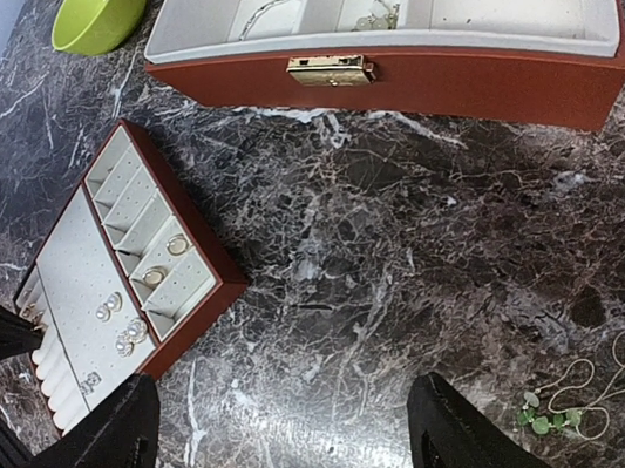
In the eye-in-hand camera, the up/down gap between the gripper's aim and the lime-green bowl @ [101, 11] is 10 cm up.
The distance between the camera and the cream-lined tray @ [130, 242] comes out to 24 cm.
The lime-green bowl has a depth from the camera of 28 cm.
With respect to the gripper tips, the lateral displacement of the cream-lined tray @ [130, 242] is 10 cm left.
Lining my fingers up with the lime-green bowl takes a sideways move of 15 cm left.
